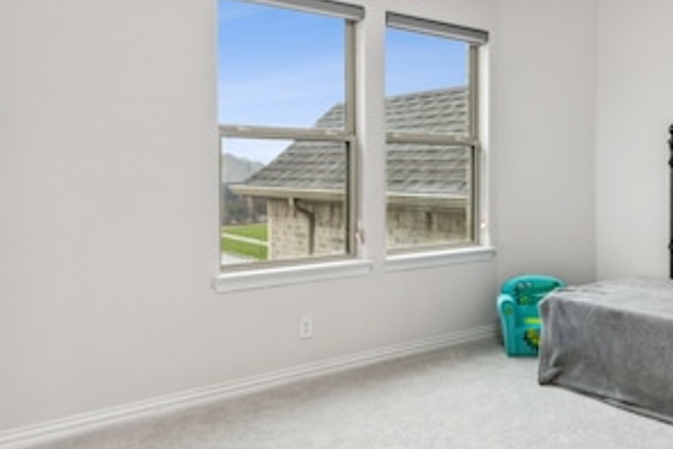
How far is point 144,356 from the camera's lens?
3.29m

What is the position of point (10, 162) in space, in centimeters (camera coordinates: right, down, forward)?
(-126, -25, 292)

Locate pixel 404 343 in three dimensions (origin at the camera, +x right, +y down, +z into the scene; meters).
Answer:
(0.41, 0.68, 4.10)

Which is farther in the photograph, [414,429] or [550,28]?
[550,28]

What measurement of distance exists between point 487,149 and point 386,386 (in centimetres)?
163

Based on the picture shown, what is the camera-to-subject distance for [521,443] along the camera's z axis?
2.81 metres

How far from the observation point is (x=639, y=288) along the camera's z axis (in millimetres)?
3671

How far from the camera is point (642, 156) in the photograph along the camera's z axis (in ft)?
14.0

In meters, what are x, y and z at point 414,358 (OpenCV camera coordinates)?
(0.46, 0.76, 4.03)

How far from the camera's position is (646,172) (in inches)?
168

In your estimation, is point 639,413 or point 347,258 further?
point 347,258

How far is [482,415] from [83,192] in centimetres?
197

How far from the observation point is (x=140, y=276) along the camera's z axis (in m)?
3.25

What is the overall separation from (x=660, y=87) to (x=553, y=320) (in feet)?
5.71

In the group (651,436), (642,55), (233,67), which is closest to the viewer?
(651,436)

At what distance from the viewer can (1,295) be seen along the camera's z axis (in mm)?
2945

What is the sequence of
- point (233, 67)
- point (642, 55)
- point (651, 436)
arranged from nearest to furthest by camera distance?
point (651, 436) → point (233, 67) → point (642, 55)

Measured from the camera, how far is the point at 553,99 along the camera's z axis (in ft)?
14.6

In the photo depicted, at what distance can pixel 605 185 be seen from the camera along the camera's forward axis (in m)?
4.50

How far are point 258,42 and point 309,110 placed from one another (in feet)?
1.48

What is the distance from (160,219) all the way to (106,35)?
0.83 metres

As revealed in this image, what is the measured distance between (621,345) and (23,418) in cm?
258

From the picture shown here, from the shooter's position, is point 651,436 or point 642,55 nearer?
point 651,436
